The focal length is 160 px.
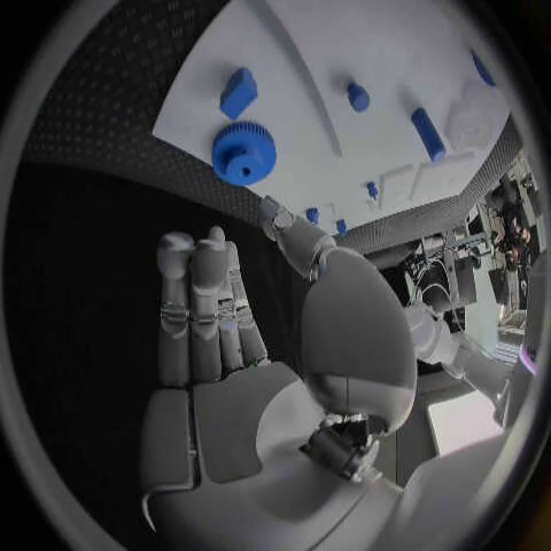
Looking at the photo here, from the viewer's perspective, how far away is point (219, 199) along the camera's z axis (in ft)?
0.67

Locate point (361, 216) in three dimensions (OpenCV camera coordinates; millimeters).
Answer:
(190, -99, 287)

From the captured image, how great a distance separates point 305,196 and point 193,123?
0.17m

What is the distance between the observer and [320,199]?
222mm

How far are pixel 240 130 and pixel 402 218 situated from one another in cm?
42.6

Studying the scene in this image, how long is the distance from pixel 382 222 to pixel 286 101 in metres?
0.37

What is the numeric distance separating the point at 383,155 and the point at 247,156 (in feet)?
0.50

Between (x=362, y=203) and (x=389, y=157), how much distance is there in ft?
0.37

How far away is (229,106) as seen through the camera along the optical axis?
67mm

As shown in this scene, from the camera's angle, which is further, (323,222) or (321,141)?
(323,222)

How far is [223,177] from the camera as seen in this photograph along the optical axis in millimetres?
133

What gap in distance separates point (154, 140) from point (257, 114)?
0.09 meters

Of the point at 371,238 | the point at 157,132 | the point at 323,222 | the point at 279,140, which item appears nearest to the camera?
the point at 157,132

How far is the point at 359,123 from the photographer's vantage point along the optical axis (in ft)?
0.32

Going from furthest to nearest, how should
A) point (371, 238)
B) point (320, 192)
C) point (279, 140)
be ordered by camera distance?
point (371, 238), point (320, 192), point (279, 140)

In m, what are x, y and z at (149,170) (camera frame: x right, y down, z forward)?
(-0.128, -0.089, 0.121)

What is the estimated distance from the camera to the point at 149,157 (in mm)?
108

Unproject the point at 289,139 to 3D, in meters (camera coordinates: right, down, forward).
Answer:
(0.018, -0.101, 0.123)

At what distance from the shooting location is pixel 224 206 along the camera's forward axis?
22.0 centimetres

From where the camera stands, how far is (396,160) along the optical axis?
0.13 m

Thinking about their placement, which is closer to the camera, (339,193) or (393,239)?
(339,193)

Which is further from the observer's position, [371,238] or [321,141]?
[371,238]

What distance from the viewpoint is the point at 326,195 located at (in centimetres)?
21.4
